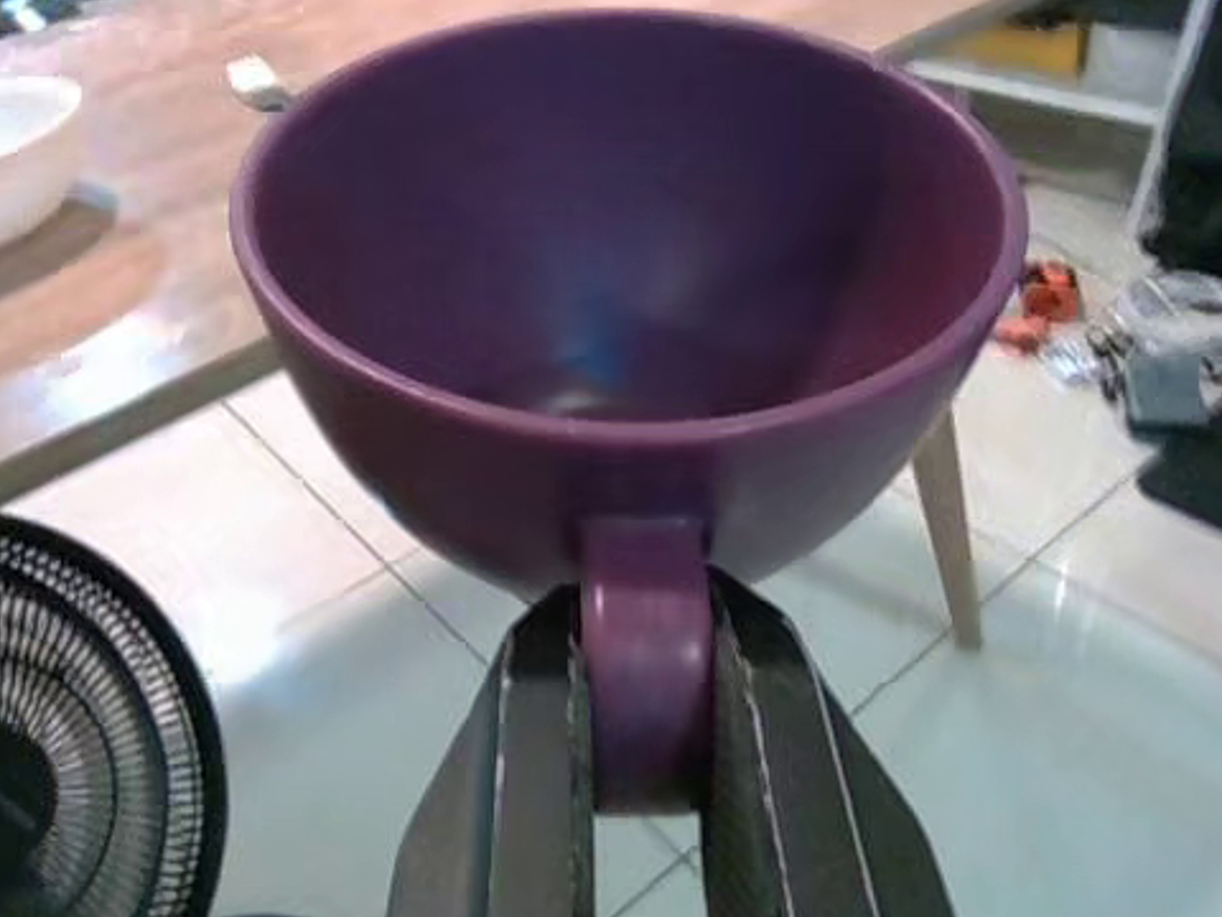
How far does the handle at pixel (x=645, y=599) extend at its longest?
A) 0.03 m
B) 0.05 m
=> A
